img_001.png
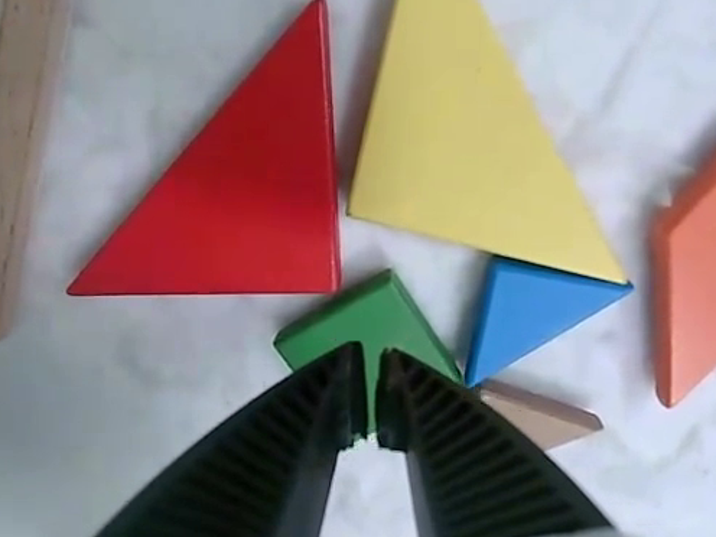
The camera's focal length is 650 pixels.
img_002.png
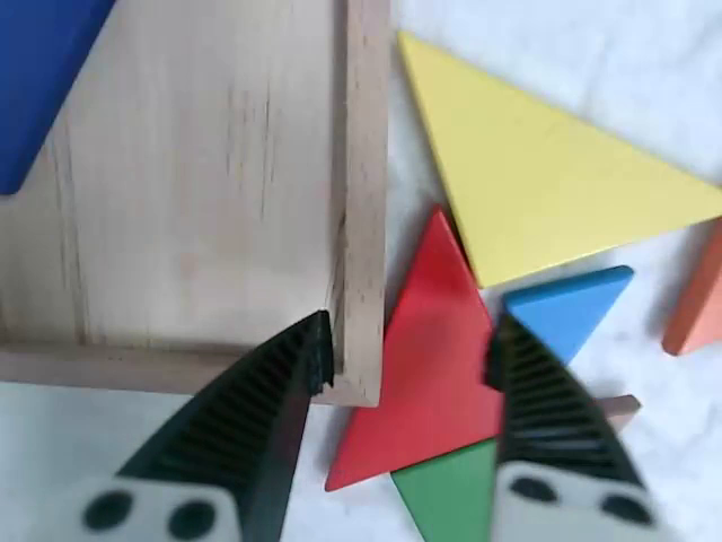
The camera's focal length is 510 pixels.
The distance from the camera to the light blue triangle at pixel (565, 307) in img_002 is 13.6 centimetres.
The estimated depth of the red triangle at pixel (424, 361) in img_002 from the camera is 14.4 centimetres.
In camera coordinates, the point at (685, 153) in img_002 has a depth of 13.4 centimetres.
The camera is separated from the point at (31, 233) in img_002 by 14.9 centimetres.
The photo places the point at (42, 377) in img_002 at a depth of 15.3 centimetres.
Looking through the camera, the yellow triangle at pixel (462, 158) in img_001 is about 14.5 centimetres away.
